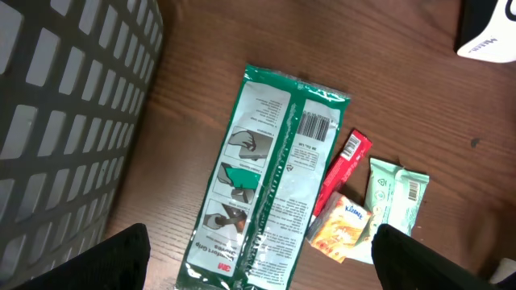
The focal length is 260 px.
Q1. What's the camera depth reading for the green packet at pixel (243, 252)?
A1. Roughly 319 millimetres

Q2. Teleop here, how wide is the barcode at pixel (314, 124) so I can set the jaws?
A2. Roughly 37 millimetres

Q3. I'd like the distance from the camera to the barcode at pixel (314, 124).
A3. Roughly 328 millimetres

